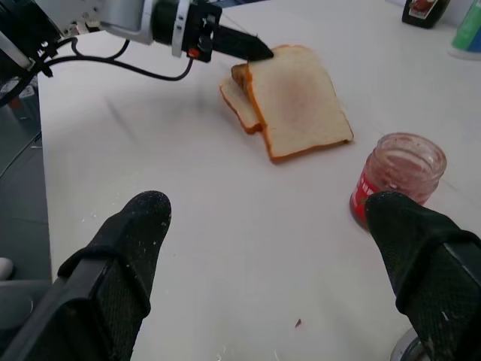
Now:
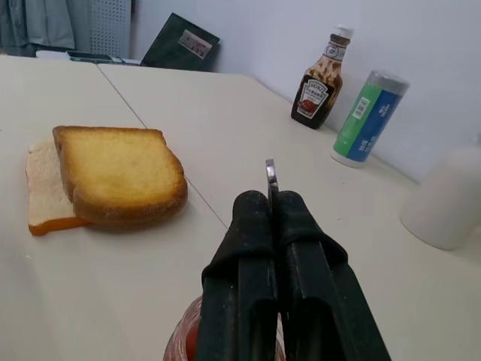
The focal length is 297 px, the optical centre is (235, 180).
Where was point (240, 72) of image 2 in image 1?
out of view
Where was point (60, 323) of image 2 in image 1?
[286, 175]
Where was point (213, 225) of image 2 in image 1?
[356, 119]
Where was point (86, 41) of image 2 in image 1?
out of view
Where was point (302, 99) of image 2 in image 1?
[414, 1]
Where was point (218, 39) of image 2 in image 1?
out of view
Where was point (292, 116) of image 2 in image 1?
[403, 20]
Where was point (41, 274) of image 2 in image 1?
[264, 153]
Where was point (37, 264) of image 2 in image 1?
[259, 148]
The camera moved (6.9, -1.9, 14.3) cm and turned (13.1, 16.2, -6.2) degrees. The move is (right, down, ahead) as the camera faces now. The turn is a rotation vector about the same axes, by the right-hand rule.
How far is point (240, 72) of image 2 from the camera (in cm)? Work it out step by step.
Same point in image 1: out of view, so can't triangulate
Estimated depth: about 84.3 cm
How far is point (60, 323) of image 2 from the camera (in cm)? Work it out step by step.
Same point in image 1: (286, 175)
Lens distortion: small
Corrected for the turn = (286, 175) rotated by (-13.1, -16.2, 6.2) degrees = (198, 245)
Disparity in x = 198 - 60 = 138 px
Pixels from centre = 198 - 235 = -37 px
Depth = (focal length * move right - pixels from centre * move ahead) / disparity = (297 * 6.9 - (-37) * 14.3) / 138 = (2049.3 - (-529.1)) / 138 = 2578.4 / 138 = 18.7 cm
